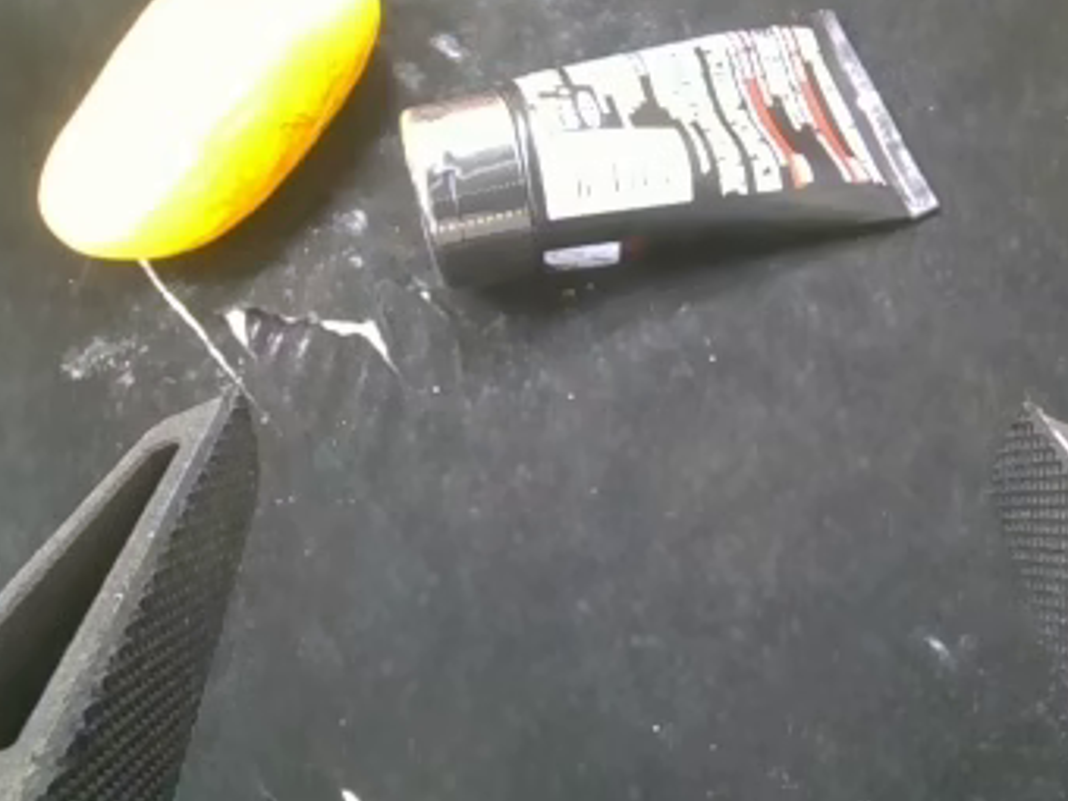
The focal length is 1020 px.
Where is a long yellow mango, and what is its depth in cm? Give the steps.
Location: (208, 92)
Edge pixels: (127, 35), (298, 164)
Size in pixels = √((298 − 127)² + (164 − 35)²) = 214 px
Actual size ≈ 6.1 cm
Distance = focal length × actual size ÷ size in pixels = 1020 × 6.1 ÷ 214 = 29.1 cm
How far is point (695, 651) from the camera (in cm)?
23.8
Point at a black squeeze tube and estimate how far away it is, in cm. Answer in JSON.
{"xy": [648, 164], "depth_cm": 25.2}
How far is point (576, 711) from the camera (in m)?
0.240
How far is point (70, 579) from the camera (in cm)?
9.7
